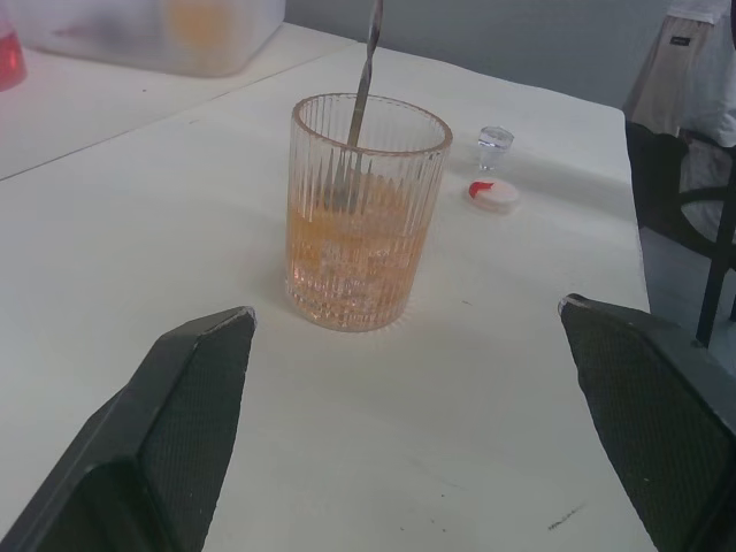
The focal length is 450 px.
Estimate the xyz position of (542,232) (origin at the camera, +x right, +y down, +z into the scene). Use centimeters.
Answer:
(12.5, -3.0, 32.7)

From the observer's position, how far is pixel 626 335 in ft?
0.257

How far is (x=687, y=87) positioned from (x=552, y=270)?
42.39 inches

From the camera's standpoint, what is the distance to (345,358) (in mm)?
210

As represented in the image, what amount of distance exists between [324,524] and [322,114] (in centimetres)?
16.8

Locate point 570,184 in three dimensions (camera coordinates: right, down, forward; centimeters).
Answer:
(18.1, -8.0, 40.5)

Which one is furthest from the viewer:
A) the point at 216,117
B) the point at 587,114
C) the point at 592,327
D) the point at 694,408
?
the point at 587,114

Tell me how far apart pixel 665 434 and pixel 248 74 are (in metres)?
0.543

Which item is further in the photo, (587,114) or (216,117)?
(587,114)

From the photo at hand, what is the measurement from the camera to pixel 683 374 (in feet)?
0.215

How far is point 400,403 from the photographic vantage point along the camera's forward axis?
193 millimetres

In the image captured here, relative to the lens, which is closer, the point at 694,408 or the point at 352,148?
the point at 694,408

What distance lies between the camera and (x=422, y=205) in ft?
0.645

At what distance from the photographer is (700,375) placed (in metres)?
0.065

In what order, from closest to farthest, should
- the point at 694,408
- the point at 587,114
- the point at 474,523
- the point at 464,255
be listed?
the point at 694,408 < the point at 474,523 < the point at 464,255 < the point at 587,114

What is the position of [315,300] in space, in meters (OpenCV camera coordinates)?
(-0.026, 0.013, 0.222)

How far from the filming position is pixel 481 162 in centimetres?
40.7

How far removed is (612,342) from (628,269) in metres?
0.257

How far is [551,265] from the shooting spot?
294mm

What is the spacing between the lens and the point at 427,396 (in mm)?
197

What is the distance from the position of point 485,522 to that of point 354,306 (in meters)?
0.106

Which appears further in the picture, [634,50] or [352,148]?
[634,50]

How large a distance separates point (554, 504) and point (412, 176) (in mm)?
134
